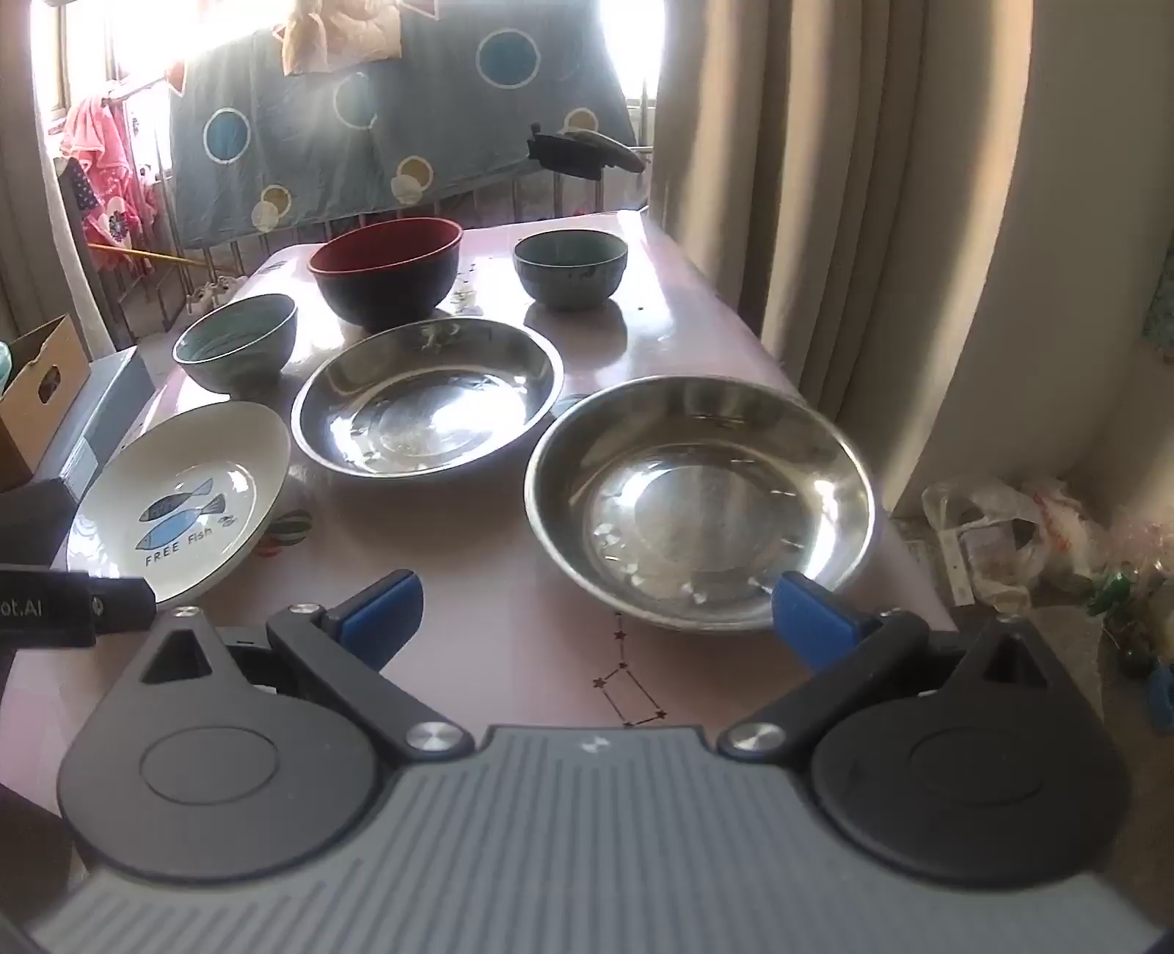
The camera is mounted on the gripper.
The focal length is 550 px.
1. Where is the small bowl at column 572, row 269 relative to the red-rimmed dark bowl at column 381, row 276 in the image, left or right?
right
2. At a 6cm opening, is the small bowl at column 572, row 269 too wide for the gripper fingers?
yes
